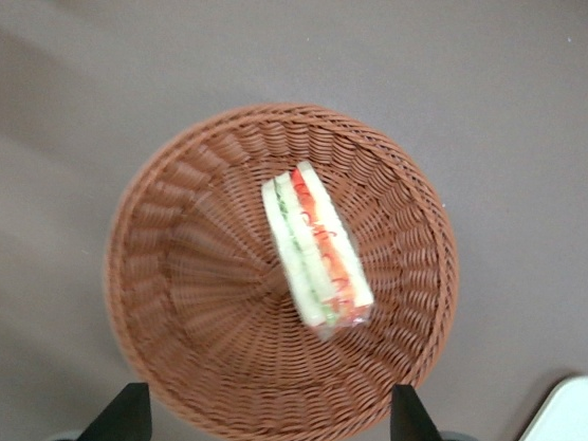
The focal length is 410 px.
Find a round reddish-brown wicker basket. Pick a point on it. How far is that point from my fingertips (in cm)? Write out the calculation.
Where the fingertips would meet: at (273, 390), depth: about 16.3 cm
Round reddish-brown wicker basket: at (208, 327), depth: about 38.6 cm
Forward = object depth - fingertip depth = 38.6 - 16.3 = 22.3 cm
Right of the fingertips: about -7.8 cm
Down from the fingertips: about 1.2 cm
Total distance = sqrt(forward^2 + right^2 + down^2) = sqrt(22.3^2 + (-7.8)^2 + 1.2^2) = 23.7 cm
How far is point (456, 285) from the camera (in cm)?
33.7
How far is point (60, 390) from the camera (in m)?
0.409
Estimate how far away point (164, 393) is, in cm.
35.5
